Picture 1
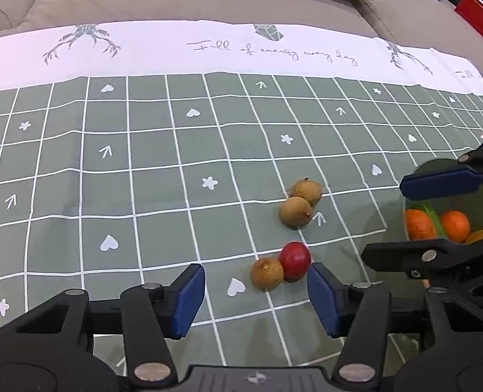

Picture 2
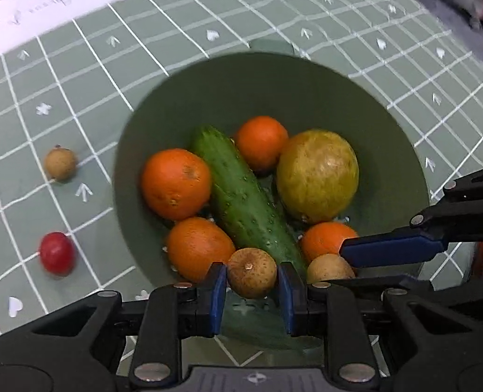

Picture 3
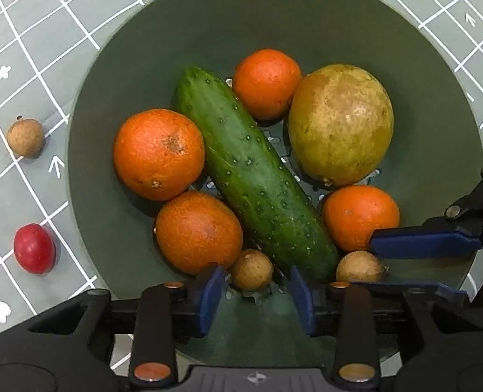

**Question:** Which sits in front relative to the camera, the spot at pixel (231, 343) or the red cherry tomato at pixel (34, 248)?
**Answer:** the spot at pixel (231, 343)

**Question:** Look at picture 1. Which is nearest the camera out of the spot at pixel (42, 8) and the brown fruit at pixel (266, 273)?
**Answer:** the brown fruit at pixel (266, 273)

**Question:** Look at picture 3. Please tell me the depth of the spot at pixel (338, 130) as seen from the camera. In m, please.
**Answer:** about 0.161 metres

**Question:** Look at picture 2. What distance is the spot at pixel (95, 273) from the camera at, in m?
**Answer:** about 0.228 metres

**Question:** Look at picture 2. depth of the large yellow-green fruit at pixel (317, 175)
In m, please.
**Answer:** about 0.219 metres

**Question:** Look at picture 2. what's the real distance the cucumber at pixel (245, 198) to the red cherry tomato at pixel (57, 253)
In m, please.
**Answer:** about 0.134 metres

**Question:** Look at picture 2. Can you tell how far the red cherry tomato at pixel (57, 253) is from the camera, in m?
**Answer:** about 0.211 metres

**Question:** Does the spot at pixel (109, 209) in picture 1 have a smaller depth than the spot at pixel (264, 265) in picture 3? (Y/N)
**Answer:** N

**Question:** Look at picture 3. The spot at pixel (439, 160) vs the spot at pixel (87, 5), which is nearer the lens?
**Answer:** the spot at pixel (439, 160)

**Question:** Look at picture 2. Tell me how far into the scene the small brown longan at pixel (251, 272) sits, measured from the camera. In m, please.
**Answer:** about 0.154 metres

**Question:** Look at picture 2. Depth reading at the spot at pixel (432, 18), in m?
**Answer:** about 0.434 metres

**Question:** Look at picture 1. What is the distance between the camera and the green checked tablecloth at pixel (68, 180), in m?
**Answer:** about 0.284 metres

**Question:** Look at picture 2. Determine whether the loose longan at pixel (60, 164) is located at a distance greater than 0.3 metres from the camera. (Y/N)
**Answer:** N

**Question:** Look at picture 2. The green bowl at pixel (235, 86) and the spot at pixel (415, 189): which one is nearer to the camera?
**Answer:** the spot at pixel (415, 189)

